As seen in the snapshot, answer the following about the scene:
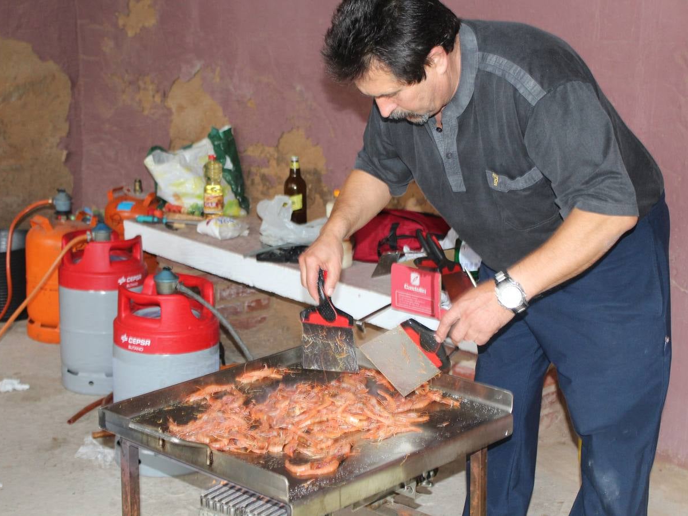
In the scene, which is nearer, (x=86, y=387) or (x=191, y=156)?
(x=86, y=387)

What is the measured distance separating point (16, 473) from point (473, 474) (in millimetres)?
2077

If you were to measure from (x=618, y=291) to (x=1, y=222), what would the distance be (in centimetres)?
517

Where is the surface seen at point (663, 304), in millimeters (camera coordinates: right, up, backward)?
(869, -126, -2342)

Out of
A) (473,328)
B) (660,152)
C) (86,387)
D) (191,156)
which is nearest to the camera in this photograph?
(473,328)

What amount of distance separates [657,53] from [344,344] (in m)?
1.75

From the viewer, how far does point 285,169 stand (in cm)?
495

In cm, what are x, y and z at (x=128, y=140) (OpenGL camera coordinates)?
(-152, 83, -607)

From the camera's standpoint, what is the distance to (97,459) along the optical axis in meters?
3.65

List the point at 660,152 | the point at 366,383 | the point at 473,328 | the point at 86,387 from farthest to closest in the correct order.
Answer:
the point at 86,387 → the point at 660,152 → the point at 366,383 → the point at 473,328

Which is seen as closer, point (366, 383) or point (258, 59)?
point (366, 383)

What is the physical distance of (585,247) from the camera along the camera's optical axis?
201 centimetres

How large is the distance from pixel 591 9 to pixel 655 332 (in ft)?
5.17

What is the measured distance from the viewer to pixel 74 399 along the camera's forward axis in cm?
426

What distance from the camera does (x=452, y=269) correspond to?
3336 mm

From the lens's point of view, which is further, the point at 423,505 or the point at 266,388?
the point at 423,505

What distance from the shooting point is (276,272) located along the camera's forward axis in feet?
13.1

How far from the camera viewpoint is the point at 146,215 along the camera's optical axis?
196 inches

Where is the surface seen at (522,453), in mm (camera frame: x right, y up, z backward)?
(559, -613, -2702)

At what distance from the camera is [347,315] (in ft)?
7.70

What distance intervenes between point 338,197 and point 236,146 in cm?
252

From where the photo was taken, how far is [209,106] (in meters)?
5.35

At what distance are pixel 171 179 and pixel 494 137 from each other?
3031 mm
